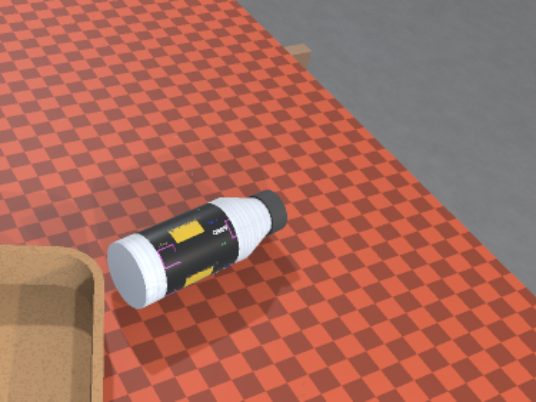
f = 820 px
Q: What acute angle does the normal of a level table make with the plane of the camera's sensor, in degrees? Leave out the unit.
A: 41
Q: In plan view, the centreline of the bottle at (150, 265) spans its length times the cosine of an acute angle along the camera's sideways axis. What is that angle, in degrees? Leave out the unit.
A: 41
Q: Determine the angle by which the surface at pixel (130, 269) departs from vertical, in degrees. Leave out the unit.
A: 1
